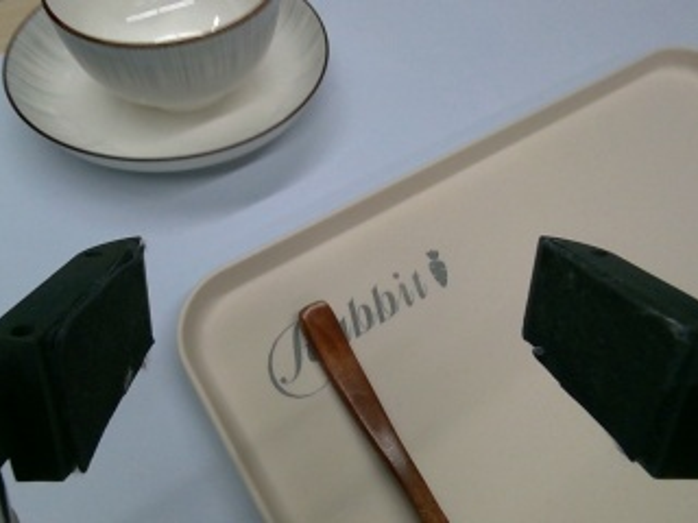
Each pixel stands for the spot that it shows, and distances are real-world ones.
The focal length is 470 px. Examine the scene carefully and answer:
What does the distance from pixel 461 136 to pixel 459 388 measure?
0.151m

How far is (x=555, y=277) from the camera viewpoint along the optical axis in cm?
9.5

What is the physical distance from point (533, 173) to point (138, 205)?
0.215 meters

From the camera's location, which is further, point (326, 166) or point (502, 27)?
point (502, 27)

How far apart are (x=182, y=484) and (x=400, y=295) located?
0.123m

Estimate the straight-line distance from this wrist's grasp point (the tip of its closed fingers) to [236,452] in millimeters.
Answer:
98

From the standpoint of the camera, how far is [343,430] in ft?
0.629

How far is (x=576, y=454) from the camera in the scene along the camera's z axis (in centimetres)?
19.9

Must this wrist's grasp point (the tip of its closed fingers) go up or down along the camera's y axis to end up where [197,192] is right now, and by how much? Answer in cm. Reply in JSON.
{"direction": "up", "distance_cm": 4.3}

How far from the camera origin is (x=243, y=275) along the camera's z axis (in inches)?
8.49

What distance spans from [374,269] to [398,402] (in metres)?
0.063

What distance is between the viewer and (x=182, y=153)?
0.246m

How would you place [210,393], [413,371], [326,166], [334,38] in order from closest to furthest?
[210,393], [413,371], [326,166], [334,38]

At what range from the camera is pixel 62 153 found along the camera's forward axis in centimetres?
25.0

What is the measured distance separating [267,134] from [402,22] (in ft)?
0.548

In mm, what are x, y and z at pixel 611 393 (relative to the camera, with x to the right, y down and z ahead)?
(44, 22, 83)

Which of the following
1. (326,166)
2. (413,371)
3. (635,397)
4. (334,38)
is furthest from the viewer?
(334,38)

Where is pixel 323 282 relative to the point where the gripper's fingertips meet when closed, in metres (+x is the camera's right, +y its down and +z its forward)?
(-0.012, 0.003, 0.111)

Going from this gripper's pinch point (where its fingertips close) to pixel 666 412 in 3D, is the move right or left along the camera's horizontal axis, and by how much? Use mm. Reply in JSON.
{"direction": "right", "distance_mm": 47}

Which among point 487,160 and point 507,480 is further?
point 487,160

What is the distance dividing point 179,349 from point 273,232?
0.078 metres

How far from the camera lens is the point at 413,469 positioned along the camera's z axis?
185mm

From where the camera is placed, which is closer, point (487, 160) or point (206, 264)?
point (206, 264)

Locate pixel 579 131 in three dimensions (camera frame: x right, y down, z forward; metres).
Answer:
(0.135, -0.077, 0.293)

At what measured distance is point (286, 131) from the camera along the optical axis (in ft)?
0.888

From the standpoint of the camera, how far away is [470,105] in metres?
0.298

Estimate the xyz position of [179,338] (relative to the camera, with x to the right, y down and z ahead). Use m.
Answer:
(-0.070, 0.032, 0.189)
